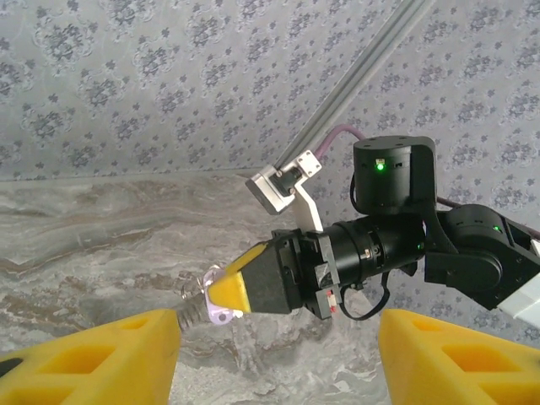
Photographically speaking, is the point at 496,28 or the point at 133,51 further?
the point at 496,28

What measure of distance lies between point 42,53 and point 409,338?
0.487 metres

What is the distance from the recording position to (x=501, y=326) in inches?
26.46

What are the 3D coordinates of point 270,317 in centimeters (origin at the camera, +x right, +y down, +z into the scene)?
(-0.7, 20.4, 59.0)

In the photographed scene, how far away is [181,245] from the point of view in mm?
583

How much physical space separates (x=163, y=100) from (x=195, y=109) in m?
0.071

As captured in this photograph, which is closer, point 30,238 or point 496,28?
point 30,238

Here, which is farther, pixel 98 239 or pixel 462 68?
pixel 462 68

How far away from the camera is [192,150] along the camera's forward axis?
0.698 meters

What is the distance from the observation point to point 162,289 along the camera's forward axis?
0.509m

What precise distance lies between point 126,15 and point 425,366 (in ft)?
1.590

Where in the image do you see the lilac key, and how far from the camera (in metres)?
(215, 319), 0.282 metres

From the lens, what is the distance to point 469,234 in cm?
26.5

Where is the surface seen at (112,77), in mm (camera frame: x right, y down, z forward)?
(-228, -178, 463)

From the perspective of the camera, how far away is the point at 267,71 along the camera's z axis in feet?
2.078

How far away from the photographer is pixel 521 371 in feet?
0.197

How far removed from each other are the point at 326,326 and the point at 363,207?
424 millimetres

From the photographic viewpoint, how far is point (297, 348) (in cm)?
57.8
